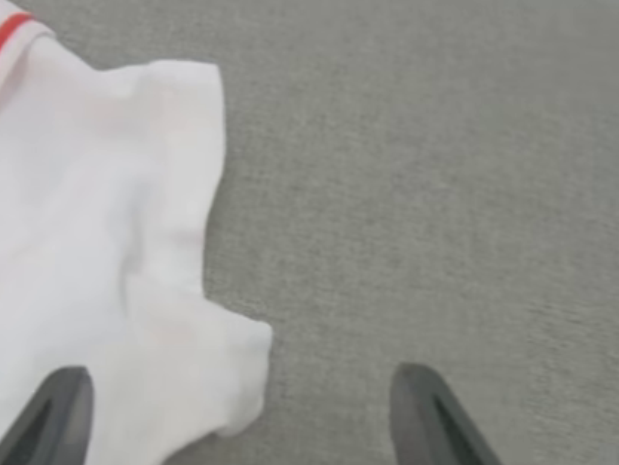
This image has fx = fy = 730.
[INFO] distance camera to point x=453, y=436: 93 millimeters.
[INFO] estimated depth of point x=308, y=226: 220 millimeters.
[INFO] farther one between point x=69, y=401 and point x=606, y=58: Point x=606, y=58.
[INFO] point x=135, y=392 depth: 156 millimeters.
